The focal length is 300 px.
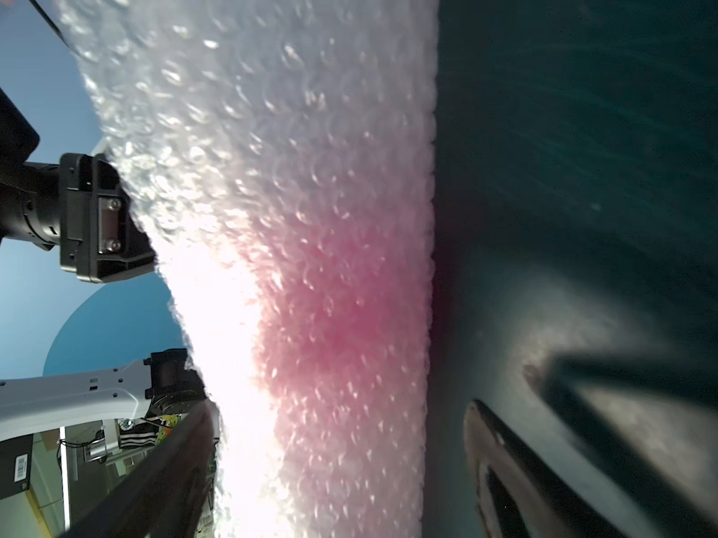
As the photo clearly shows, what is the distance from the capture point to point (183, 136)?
0.068 meters

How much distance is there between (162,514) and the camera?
2.84 inches

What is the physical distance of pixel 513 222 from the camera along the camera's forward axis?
0.099 meters

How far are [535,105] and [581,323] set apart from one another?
0.189ft

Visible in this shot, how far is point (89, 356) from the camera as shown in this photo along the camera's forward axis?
682mm

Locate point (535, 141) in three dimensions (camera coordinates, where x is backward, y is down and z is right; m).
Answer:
(-0.090, -0.034, 0.050)

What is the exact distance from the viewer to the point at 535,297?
9.7cm

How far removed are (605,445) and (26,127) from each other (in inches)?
12.12

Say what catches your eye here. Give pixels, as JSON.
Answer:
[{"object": "wrapped bowl", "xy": [334, 326]}]

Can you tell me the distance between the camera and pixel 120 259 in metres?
0.163

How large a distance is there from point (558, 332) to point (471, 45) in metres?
0.088

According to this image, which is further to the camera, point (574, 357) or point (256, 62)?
point (574, 357)

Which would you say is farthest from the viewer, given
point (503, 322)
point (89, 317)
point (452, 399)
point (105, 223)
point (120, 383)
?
point (89, 317)

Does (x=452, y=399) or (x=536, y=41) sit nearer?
(x=536, y=41)

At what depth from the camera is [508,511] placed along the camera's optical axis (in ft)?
0.283

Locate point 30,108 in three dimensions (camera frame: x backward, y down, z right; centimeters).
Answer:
(-48.2, -27.3, -60.0)

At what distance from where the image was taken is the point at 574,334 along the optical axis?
0.296ft

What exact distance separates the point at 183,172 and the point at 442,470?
0.490 ft
